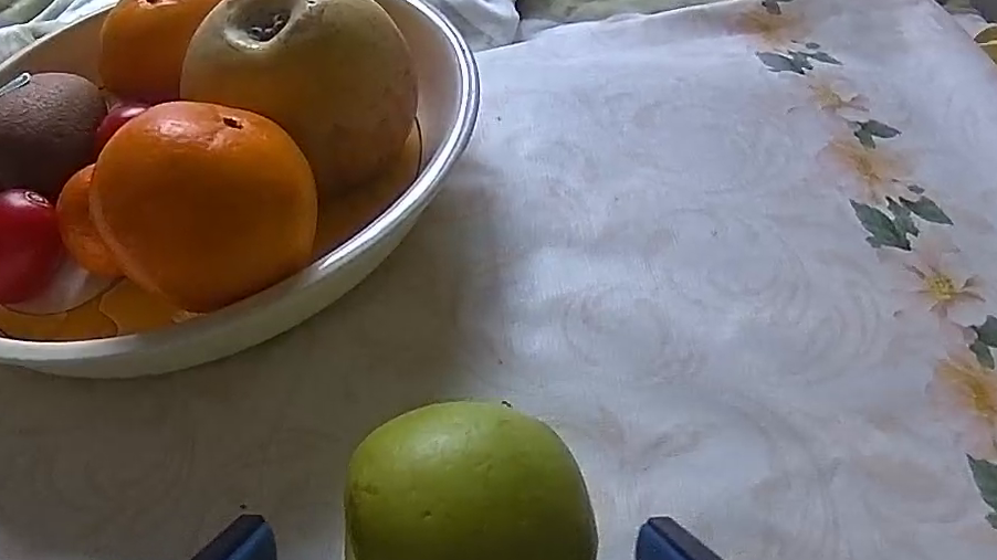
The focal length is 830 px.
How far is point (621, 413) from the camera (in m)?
0.20
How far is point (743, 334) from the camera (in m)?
0.21
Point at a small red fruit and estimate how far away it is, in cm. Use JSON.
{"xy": [18, 247], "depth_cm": 21.7}
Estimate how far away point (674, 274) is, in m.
0.23
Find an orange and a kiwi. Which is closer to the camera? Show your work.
Orange: pixel (202, 198), depth ≈ 17.6 cm
Kiwi: pixel (30, 134), depth ≈ 22.9 cm
Comparison: 17.6 < 22.9
Closer: orange
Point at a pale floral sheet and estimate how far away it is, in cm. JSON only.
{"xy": [816, 303], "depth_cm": 21.9}
